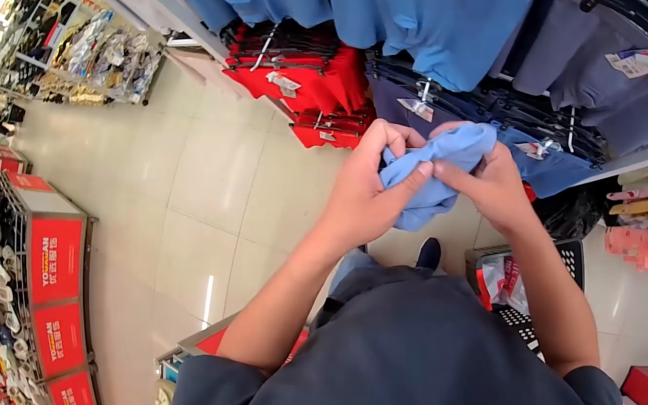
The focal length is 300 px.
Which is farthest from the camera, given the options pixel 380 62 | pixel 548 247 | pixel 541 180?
pixel 541 180

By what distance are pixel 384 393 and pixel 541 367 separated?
19.0 centimetres

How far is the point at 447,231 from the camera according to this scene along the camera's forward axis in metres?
1.310

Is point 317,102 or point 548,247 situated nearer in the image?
point 548,247

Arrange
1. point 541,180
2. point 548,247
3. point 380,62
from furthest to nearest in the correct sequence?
point 541,180
point 380,62
point 548,247

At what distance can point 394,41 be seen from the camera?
0.511 metres

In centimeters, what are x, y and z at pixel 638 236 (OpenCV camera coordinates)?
(101.4, 10.9, 55.6)

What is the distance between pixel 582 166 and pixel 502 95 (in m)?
0.270

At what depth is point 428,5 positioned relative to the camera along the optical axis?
0.371 meters

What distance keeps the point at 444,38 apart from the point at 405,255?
1.070m

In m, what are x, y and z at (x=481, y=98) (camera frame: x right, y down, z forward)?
(0.349, -0.238, 0.577)

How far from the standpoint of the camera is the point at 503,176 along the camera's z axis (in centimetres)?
26.1

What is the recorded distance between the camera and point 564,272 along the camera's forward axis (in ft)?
0.809

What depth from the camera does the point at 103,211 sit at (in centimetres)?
192.6

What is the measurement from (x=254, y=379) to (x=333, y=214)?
0.701ft

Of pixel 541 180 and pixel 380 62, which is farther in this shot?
pixel 541 180

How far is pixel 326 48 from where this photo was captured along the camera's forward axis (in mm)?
631

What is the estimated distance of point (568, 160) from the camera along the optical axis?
52.2 cm

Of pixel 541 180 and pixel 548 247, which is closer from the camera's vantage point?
pixel 548 247

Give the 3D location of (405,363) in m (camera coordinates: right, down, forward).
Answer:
(0.071, 0.148, 0.238)

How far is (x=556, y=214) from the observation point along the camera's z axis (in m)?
1.023

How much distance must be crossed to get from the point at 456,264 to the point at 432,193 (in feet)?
3.809

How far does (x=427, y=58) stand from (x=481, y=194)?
0.342 metres
